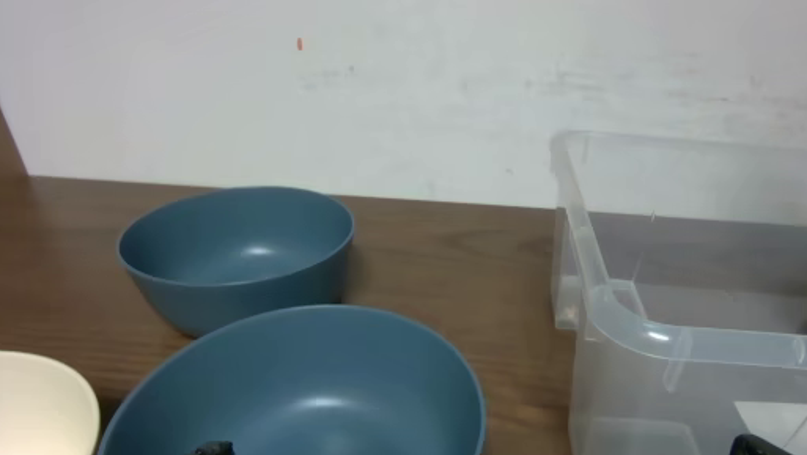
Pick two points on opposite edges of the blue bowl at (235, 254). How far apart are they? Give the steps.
Actual size ~ 15.8 cm
Opposite edges: (134, 281), (353, 226)
Size in pixels = sqrt((353 - 134)**2 + (281 - 226)**2) = 226 px
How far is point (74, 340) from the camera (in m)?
0.367
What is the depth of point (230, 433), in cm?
28.7
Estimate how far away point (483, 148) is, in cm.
57.8
